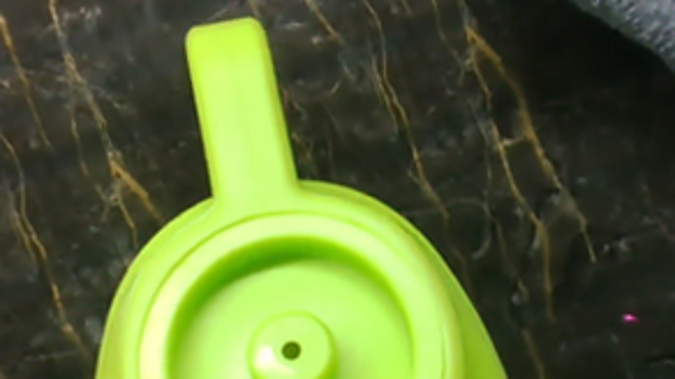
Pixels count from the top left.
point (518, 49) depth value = 41.0 centimeters
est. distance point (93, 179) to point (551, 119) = 17.8 centimeters
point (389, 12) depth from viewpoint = 40.6 centimeters
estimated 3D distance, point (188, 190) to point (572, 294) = 15.4 centimeters
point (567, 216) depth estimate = 40.8 centimeters
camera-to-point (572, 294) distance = 40.6 centimeters
